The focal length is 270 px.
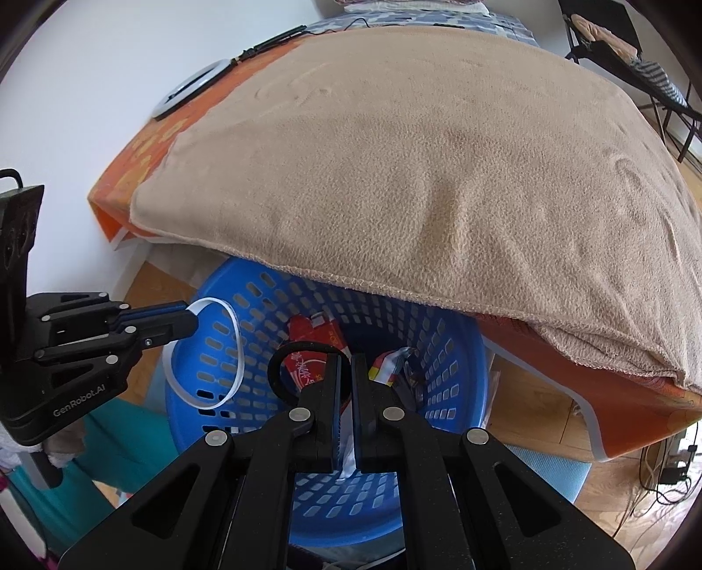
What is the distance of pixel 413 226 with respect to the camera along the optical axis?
13.2 cm

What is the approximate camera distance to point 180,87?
50.0 cm

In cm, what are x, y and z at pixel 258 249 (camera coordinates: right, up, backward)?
(-5.3, 2.6, -15.6)

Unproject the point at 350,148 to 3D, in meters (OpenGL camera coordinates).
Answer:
(0.003, 0.098, -0.168)

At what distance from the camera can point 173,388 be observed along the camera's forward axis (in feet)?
0.586

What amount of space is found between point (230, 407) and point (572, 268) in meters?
0.311

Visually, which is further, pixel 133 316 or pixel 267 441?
pixel 133 316

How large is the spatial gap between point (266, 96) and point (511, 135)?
0.266 meters

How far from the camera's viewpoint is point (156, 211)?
212 mm

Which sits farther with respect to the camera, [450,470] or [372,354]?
[372,354]

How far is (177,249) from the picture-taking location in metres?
0.658

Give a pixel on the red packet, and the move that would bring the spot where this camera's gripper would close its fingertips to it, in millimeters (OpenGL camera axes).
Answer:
(316, 333), offset (-37, -15, -200)

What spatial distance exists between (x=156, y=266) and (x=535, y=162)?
34.04 inches

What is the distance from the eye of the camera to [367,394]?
0.299 feet

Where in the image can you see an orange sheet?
[614, 395]

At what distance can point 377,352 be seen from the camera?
391 millimetres

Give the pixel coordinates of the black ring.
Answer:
[285,364]

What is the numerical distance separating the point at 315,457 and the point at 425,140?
0.186m

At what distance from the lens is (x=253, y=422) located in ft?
0.900

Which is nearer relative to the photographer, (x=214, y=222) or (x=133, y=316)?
(x=133, y=316)
